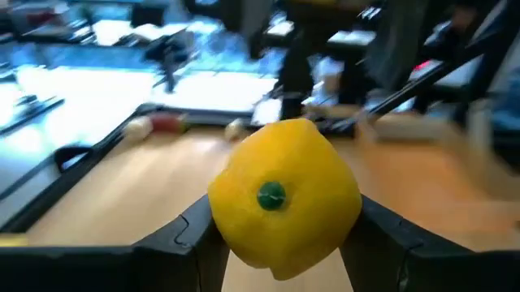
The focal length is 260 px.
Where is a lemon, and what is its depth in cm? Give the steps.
Location: (284, 197)
Edges: (227, 241), (339, 157)
Apparent span = √((339 − 227)² + (241 − 157)²) = 140 px
Real span ≈ 3.8 cm
Distance from the camera = focal length × real span ÷ apparent span = 260 × 3.8 ÷ 140 = 7.1 cm
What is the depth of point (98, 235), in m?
0.36
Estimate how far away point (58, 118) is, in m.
2.42
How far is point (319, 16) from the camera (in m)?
0.17
